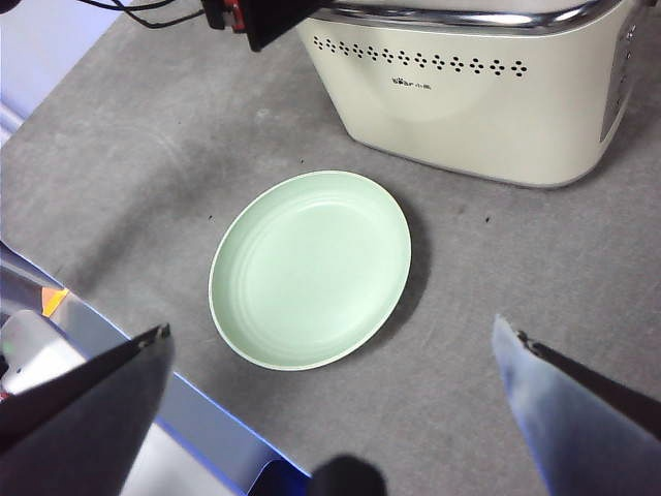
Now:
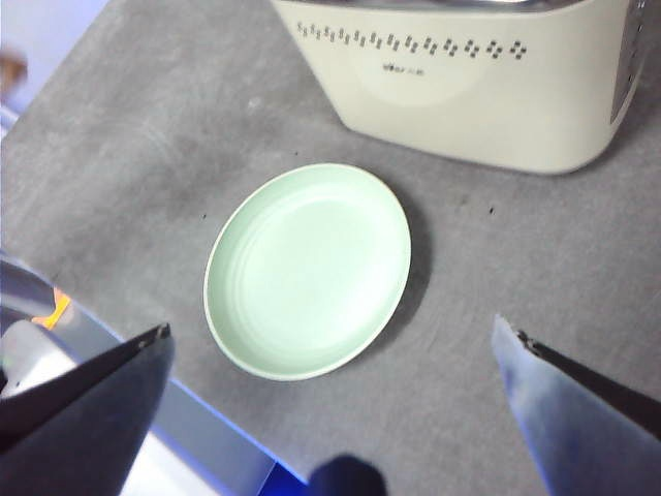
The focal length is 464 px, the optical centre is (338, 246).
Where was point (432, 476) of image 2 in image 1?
[425, 466]
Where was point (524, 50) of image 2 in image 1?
[524, 68]
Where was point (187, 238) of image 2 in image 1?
[192, 237]
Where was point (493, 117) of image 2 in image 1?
[492, 130]
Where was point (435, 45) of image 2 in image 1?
[442, 62]
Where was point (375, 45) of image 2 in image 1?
[386, 60]
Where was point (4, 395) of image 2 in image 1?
[5, 382]
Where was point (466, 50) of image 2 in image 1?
[471, 67]
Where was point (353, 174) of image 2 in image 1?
[357, 181]
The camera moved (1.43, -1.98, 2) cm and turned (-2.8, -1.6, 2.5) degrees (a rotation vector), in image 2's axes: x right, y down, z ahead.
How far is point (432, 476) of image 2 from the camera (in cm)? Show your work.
In image 1: (425, 466)
Lens distortion: small
With the camera's turn undone = (425, 466) rotated by (2.8, 1.6, -2.5) degrees = (445, 436)
Shift in y = 436 - 476 = -40 px
Pixels from centre = 436 - 246 = 190 px
Depth = (focal length × move down - pixels from centre × move ahead) / shift = (464 × (-1.98) - 190 × 2) / (-40) = (-918.72 - 380) / (-40) = -1298.72 / (-40) = 32.5 cm
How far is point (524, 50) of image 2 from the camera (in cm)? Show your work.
In image 1: (524, 68)
Lens distortion: small
With the camera's turn undone = (524, 68) rotated by (2.8, 1.6, -2.5) degrees = (535, 31)
Shift in y = 31 - 50 = -19 px
Pixels from centre = 31 - 246 = -215 px
Depth = (focal length × move down - pixels from centre × move ahead) / shift = (464 × (-1.98) - (-215) × 2) / (-19) = (-918.72 - (-430)) / (-19) = -488.72 / (-19) = 25.7 cm
